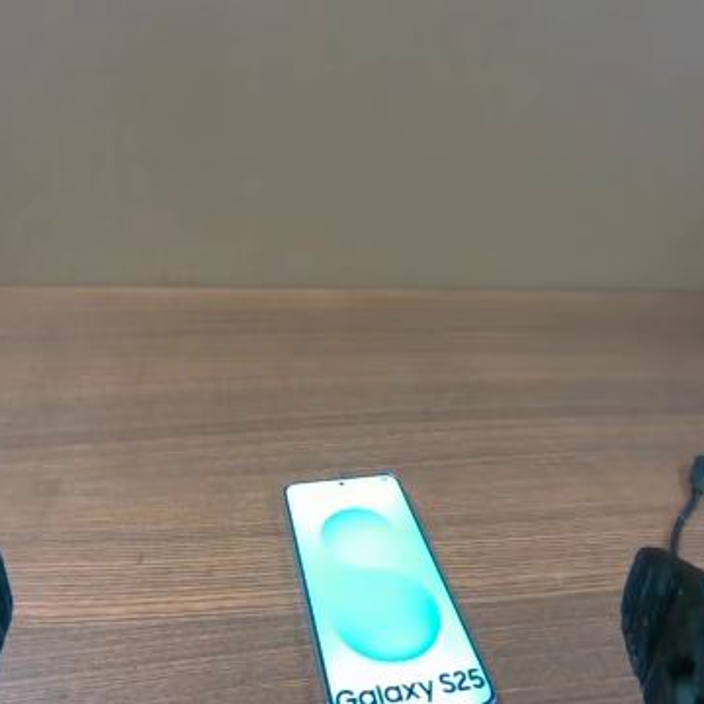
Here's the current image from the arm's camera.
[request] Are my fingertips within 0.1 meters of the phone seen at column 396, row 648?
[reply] No.
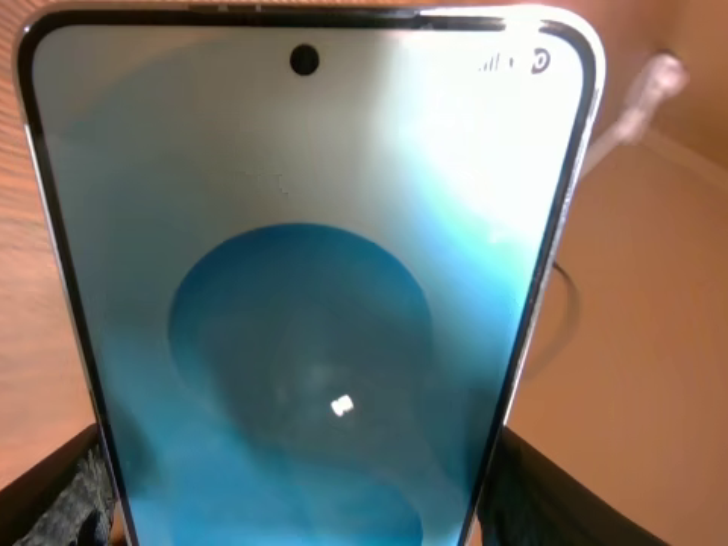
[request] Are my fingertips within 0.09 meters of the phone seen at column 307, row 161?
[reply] Yes.
